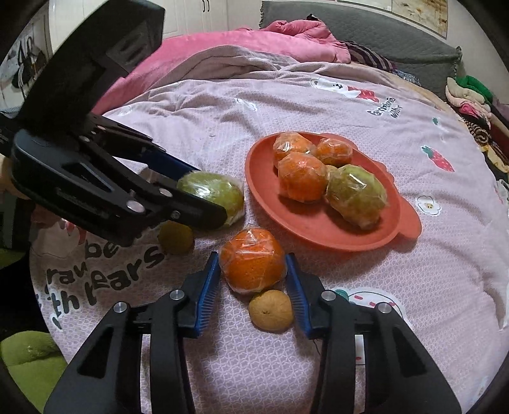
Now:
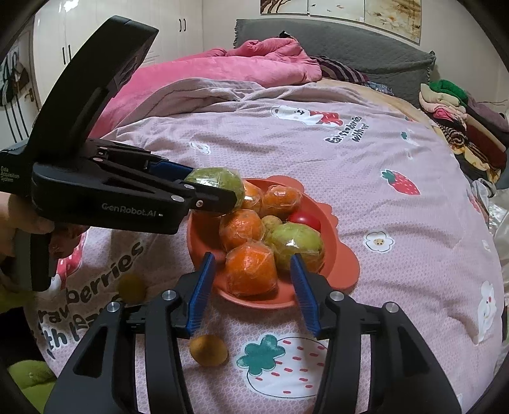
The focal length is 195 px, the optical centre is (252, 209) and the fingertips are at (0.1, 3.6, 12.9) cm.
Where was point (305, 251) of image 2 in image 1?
[376, 196]
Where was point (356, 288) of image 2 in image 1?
[417, 244]
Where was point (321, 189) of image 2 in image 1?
[372, 151]
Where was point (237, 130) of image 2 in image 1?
[282, 92]
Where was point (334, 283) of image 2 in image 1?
[405, 232]
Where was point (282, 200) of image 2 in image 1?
[338, 150]
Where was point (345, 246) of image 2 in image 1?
[406, 201]
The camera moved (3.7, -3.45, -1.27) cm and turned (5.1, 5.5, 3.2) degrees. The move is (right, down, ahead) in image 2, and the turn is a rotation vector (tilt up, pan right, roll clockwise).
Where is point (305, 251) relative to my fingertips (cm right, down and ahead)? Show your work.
Same point in image 1: (376, 196)
Lens distortion: too large to triangulate
Estimated depth ≈ 13.9 cm
Right of the camera ≈ 3.9 cm
Down from the camera ≈ 3.1 cm
Offset = (right, down, depth) − fingertips = (3.9, 3.1, 13.9) − (0.1, 3.6, 12.9) = (3.8, -0.5, 1.0) cm
Between the fingers? maybe
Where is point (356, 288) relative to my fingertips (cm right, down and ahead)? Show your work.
Same point in image 1: (417, 244)
Lens distortion: too large to triangulate
Estimated depth ≈ 13.7 cm
Right of the camera ≈ 8.7 cm
Down from the camera ≈ 6.6 cm
Offset = (right, down, depth) − fingertips = (8.7, 6.6, 13.7) − (0.1, 3.6, 12.9) = (8.6, 3.0, 0.8) cm
Between the fingers? no
